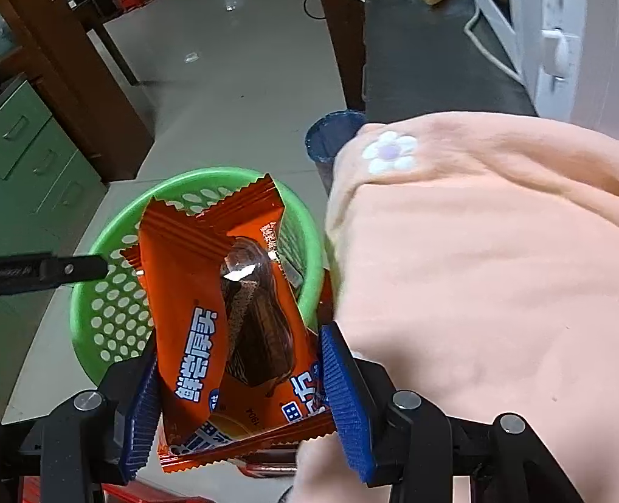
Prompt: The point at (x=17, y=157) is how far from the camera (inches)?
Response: 42.4 inches

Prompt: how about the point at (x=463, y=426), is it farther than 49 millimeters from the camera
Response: Yes

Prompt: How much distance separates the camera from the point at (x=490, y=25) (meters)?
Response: 0.408 meters

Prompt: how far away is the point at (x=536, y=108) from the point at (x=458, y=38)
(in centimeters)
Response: 18.8 centimeters

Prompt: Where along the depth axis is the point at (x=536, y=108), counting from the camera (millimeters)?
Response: 288 millimeters

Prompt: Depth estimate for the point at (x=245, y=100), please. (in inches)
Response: 70.3 inches

